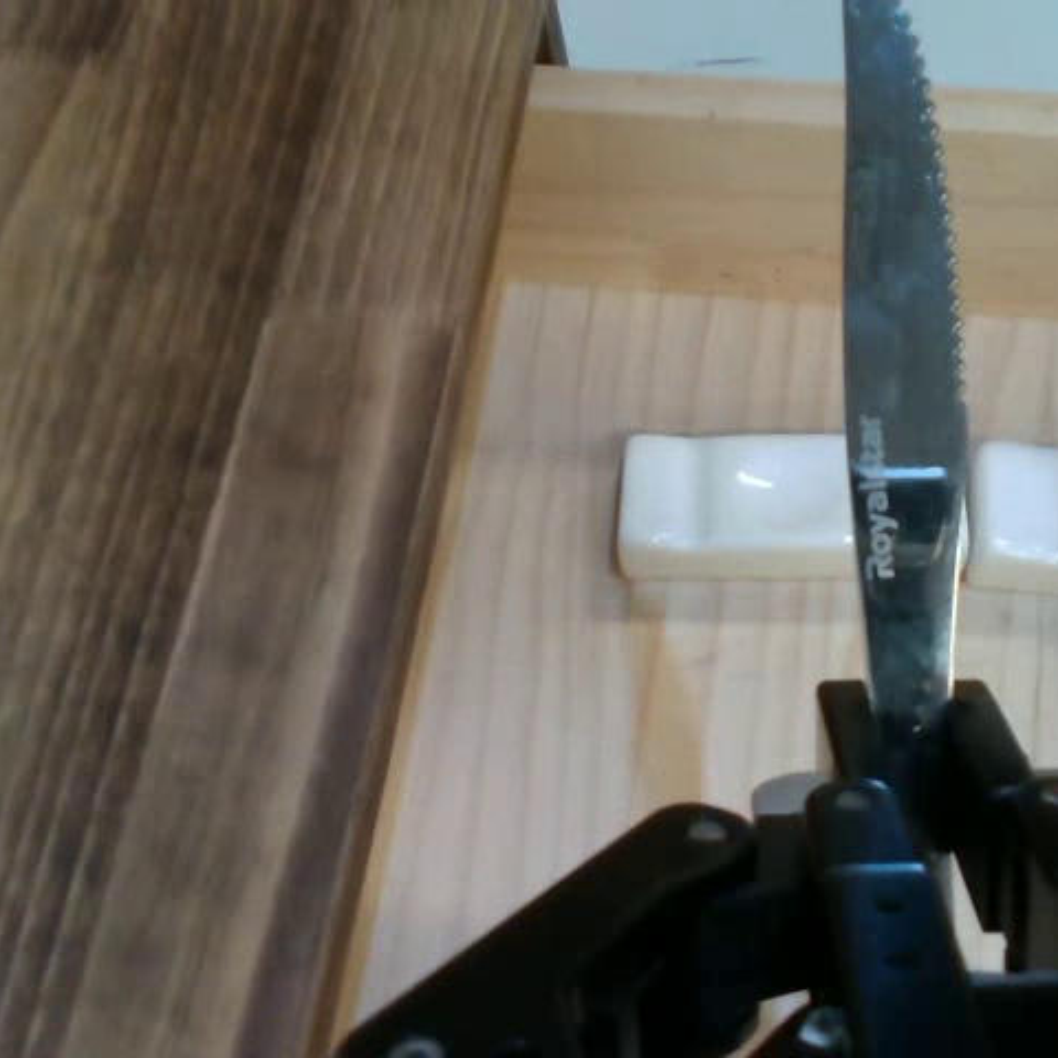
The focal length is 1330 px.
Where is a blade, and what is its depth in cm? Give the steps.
Location: (909, 424)
Edge pixels: (847, 375), (960, 372)
Apparent size = sqrt((960 - 847)^2 + (375 - 372)^2) = 113 px
Real size: about 1.3 cm
Distance from the camera = focal length * real size / apparent size = 1330 * 1.3 / 113 = 15.3 cm
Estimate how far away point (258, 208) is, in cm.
35.0
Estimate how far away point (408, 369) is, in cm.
32.7
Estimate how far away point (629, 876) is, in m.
0.12
